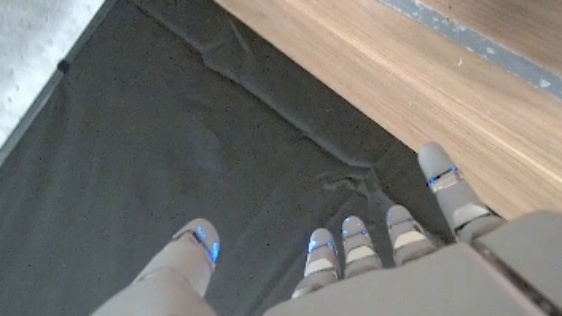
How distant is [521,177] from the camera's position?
31.7 cm

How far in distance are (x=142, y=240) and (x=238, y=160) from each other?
20.1 cm

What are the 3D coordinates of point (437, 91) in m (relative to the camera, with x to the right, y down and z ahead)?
(0.143, -0.054, 0.317)

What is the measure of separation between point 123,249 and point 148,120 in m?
0.222

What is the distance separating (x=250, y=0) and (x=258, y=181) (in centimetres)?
24.0

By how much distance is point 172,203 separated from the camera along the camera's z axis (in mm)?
593

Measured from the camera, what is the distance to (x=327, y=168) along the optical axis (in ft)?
1.637

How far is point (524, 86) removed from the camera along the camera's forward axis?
225 millimetres

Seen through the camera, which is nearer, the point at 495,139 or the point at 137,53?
the point at 495,139

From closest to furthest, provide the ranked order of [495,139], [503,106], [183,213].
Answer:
[503,106]
[495,139]
[183,213]

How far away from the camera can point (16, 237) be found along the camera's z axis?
724 mm

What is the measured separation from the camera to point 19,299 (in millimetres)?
662

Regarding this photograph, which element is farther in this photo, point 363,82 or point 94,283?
point 94,283

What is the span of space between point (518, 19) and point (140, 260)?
0.569 meters

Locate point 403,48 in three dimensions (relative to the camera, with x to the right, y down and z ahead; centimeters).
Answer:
(10.7, -8.6, 30.6)

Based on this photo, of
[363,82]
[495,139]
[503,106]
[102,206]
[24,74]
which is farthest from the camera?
[24,74]

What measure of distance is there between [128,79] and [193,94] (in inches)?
7.10

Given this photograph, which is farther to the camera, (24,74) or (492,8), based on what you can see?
(24,74)

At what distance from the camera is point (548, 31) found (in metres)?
0.181

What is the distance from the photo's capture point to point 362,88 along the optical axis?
17.74 inches

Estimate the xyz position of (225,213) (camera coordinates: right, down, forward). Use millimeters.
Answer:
(-83, 78, 542)

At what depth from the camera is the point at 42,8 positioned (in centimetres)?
127.7

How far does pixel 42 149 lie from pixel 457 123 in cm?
80.9
